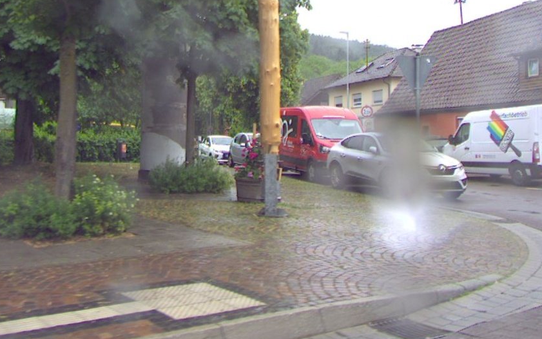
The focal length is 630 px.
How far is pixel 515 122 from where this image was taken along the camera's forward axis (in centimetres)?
2202

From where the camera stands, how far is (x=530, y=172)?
871 inches

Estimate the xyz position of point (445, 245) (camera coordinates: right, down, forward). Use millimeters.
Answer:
(2179, 921, 8884)

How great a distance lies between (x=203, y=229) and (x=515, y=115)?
1595 cm

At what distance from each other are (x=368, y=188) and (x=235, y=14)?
20.4 ft

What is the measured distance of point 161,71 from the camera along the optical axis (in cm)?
1710

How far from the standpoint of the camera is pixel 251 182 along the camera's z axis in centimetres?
1334

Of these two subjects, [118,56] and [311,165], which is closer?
[118,56]

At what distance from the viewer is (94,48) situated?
1384 cm

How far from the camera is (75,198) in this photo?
26.6 ft

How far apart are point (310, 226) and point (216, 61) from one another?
7574 millimetres

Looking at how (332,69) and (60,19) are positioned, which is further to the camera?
(332,69)

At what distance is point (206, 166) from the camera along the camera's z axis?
14.8 metres

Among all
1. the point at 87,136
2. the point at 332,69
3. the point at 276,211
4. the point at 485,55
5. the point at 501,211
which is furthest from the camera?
the point at 332,69

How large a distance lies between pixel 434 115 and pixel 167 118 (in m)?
20.0

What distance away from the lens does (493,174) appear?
2394 cm

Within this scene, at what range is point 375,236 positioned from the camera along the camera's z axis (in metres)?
9.15

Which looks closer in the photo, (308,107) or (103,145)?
(308,107)

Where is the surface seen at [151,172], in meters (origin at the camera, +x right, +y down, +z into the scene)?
(-2.73, 0.08, 14.23)

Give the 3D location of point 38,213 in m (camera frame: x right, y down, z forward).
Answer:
(-3.03, 0.56, 7.96)

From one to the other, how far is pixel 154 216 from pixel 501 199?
352 inches

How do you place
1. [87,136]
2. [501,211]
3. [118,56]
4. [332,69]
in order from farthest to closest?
[332,69], [87,136], [118,56], [501,211]

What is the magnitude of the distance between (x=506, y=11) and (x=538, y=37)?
21.0ft
